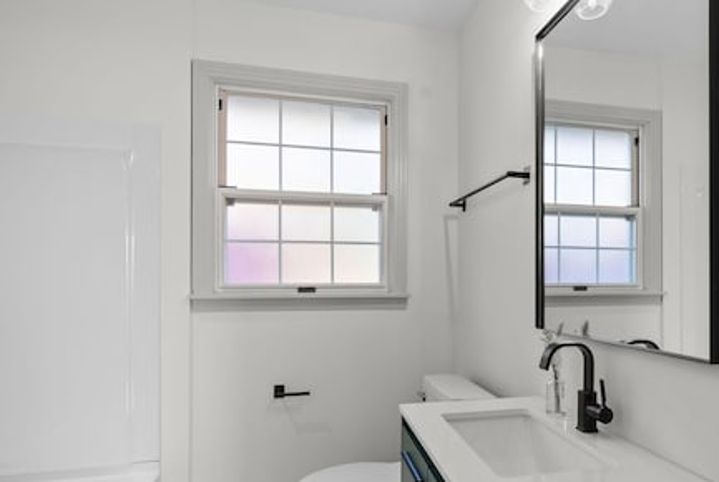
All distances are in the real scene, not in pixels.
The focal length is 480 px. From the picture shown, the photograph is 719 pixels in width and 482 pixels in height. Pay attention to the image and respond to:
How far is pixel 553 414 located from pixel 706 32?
107 centimetres

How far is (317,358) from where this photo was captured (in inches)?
94.6

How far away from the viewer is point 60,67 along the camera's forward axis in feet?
7.87

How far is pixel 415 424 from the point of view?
136 cm

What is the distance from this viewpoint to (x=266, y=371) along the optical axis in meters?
2.37

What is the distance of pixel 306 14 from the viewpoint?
2.57m

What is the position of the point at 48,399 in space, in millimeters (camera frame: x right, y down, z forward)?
(-1334, 703, 2260)

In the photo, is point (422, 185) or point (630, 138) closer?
point (630, 138)

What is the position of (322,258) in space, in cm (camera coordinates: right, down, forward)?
(-17, 10, 253)

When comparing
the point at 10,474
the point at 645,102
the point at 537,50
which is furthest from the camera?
the point at 10,474

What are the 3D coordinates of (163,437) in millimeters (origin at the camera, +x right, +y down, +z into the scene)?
(-880, 906, 2278)

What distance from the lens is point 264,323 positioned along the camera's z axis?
2391 mm

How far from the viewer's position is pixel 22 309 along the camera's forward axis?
2285 mm

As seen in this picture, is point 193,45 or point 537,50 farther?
point 193,45

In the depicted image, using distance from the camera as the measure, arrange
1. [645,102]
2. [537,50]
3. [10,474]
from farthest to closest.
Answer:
[10,474] > [537,50] > [645,102]

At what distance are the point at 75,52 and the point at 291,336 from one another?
5.15ft

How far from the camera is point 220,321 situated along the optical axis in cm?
236

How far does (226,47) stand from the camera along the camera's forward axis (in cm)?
250

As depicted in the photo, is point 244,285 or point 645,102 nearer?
point 645,102

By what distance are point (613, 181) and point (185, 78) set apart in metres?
1.98

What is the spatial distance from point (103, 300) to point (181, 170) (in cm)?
68

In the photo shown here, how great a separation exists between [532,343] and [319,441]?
1.23 meters

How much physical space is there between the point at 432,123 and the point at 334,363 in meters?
1.34
